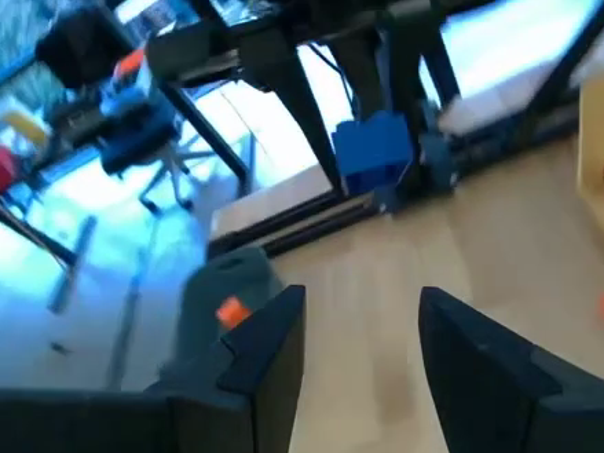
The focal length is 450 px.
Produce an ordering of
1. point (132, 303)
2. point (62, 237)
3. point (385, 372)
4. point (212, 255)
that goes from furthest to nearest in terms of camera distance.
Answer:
point (62, 237) → point (132, 303) → point (212, 255) → point (385, 372)

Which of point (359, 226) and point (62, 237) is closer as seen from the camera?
point (359, 226)

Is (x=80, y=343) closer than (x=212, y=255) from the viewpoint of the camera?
No

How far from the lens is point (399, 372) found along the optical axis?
0.51 m

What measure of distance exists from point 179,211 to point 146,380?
1.13m

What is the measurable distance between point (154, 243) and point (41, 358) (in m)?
0.91

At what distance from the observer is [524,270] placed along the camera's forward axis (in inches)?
19.96

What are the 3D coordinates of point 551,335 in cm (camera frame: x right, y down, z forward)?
(26.0, 11.3, 44.9)

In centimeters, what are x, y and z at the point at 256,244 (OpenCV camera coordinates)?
(-7.7, 3.1, 77.7)

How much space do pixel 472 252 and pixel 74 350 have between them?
251.2cm

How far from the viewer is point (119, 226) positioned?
314.2cm

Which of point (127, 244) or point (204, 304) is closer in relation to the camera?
point (204, 304)

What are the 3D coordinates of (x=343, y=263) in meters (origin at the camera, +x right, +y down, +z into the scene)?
(0.062, 0.055, 0.662)

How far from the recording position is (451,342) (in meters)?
0.08

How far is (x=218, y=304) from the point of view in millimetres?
709

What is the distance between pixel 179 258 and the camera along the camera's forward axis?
249.5 cm

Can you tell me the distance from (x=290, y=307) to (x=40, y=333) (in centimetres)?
322.7

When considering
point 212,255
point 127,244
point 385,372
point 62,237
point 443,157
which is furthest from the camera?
point 62,237

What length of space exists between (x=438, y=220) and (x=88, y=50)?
2296 mm

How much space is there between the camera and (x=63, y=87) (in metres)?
2.38

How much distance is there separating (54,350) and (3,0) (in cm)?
213.7

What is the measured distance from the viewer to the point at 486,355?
0.224ft

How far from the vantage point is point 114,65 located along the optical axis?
2341mm
